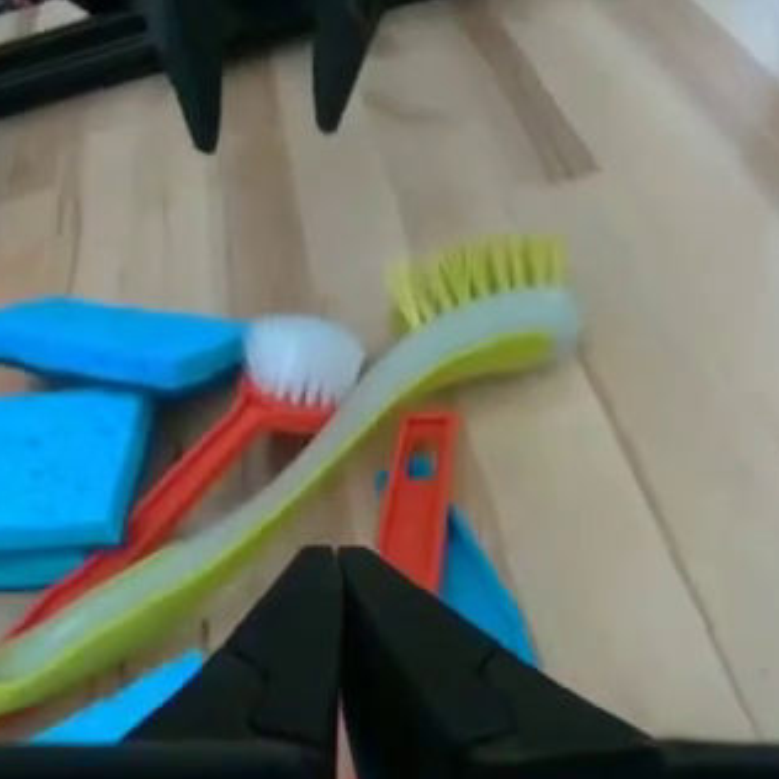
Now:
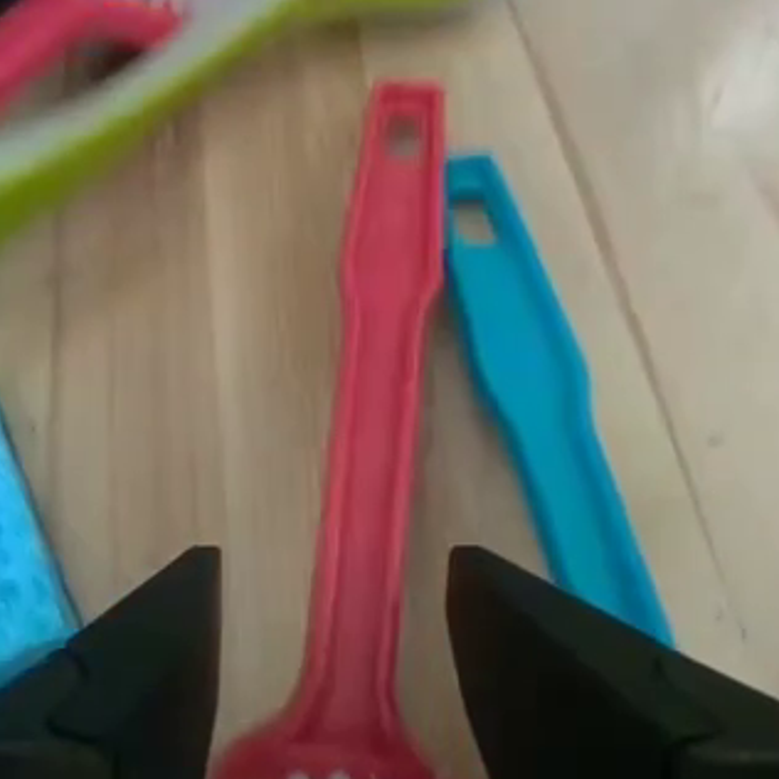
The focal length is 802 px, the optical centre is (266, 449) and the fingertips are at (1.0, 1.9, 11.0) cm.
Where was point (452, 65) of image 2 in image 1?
[537, 398]
